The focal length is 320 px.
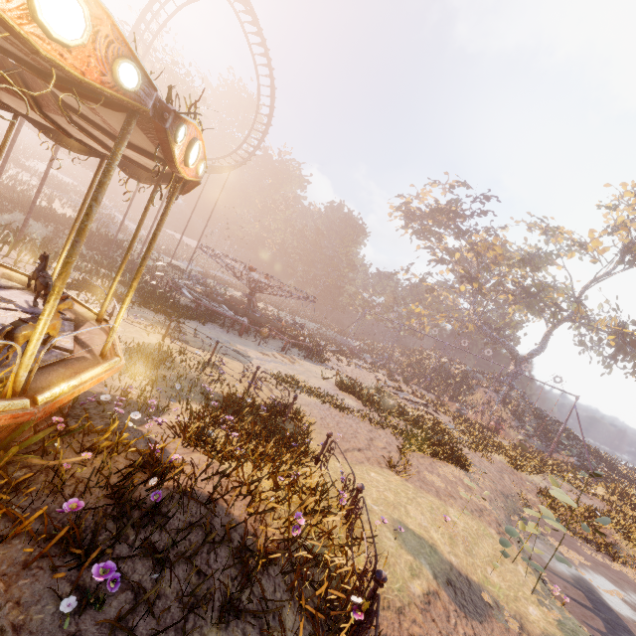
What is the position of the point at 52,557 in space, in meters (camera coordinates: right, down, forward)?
(-2.62, 2.36, 3.13)

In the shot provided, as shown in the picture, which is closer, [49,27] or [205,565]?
[49,27]

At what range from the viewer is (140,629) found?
285cm

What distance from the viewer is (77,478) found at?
4168 mm

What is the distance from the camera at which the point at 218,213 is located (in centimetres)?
7181

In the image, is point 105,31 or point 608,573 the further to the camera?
point 608,573

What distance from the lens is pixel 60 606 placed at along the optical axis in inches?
103

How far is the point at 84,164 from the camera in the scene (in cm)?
4344

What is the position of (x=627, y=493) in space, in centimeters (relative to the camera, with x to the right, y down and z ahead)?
(2032, 1151, 2088)

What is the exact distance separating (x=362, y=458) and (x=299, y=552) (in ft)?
18.2

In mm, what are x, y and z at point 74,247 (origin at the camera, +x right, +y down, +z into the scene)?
(-2622, -753, 3418)

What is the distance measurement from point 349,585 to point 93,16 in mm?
7055

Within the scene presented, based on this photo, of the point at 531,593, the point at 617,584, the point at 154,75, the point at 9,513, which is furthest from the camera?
the point at 154,75

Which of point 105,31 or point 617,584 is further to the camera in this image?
point 617,584

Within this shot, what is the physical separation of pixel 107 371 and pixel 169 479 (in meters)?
1.95

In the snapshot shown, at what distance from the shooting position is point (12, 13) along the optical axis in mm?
2199

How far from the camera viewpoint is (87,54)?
2631 mm

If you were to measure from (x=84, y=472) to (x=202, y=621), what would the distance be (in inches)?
99.8

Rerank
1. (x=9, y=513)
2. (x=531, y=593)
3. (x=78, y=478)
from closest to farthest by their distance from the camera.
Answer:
(x=9, y=513)
(x=78, y=478)
(x=531, y=593)

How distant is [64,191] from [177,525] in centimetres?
5034

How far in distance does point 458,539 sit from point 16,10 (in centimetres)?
1089

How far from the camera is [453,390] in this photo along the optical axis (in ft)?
125

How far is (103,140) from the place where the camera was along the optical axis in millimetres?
5605
